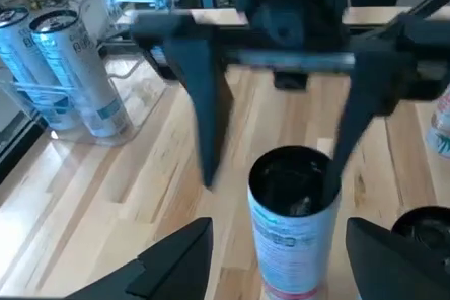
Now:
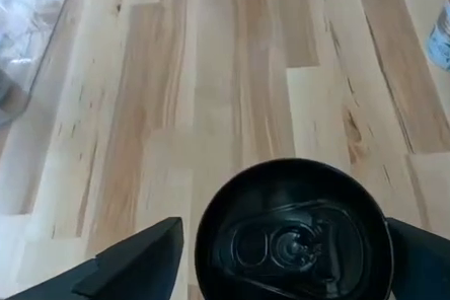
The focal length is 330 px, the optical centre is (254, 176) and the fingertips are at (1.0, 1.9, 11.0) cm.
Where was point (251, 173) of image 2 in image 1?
[277, 153]
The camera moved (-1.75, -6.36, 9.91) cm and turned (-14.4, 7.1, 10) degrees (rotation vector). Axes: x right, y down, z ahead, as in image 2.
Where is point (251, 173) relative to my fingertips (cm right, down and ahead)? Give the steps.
In image 1: (277, 153)
Lens distortion: small
With the camera's turn undone = (277, 153) rotated by (14.4, -7.1, -10) degrees = (224, 66)
Parallax in y = 66 − 173 = -107 px
Pixels from centre = 66 − 176 = -110 px
Depth = (focal length × move down − pixels from centre × move ahead) ÷ parallax = (330 × (-6.36) − (-110) × 9.91) ÷ (-107) = (-2098.8 − (-1090.1)) ÷ (-107) = -1008.7 ÷ (-107) = 9.4 cm
Right of the camera = (x − centre x) × depth ÷ focal length = (251 − 254) × 9.4 ÷ 330 = -0.1 cm
Down from the camera = (y − centre y) × depth ÷ focal length = (173 − 176) × 9.4 ÷ 330 = -0.1 cm
From the fingertips = (right, down, depth) − fingertips = (-0.1, -0.1, 9.4) − (1.0, 1.9, 11.0) = (-1.1, -2.0, -1.6) cm
Between the fingers? no
